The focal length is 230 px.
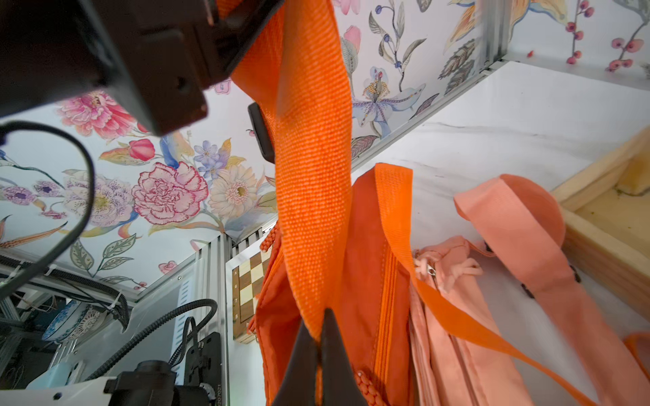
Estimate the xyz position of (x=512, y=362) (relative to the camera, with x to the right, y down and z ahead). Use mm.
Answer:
(155, 124, 180)

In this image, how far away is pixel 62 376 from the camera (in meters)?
0.510

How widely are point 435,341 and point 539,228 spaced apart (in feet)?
0.414

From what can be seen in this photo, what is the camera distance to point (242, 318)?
1.185ft

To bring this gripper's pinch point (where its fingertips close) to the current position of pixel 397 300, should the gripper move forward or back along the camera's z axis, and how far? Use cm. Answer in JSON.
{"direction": "forward", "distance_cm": 14.7}

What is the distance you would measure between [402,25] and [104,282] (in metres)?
0.827

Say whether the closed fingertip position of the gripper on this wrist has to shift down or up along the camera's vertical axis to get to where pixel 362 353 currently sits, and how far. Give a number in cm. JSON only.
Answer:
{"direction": "down", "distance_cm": 10.3}

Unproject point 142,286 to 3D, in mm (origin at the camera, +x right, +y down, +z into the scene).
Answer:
(-451, 222, 585)

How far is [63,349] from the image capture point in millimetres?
584

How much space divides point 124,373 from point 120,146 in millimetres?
322

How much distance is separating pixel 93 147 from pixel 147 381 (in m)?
0.348

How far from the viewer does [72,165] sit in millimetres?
386

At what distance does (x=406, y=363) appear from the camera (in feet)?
0.742

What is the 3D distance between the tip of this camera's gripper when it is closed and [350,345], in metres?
0.178

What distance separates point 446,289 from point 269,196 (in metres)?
0.417

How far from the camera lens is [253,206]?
0.554 m

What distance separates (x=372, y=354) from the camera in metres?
0.233

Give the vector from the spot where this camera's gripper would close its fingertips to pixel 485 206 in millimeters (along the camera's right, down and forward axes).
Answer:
(139, -42, 93)

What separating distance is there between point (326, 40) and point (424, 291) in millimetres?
202

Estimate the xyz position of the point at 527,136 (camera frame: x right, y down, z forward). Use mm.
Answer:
(315, -82, 339)

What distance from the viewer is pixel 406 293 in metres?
0.246

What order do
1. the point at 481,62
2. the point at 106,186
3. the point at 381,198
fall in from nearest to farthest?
the point at 381,198
the point at 106,186
the point at 481,62

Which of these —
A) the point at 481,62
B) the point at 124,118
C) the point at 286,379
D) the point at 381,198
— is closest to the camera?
the point at 286,379

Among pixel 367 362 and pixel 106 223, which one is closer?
pixel 367 362

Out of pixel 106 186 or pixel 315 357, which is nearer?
pixel 315 357

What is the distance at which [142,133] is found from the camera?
0.390 metres
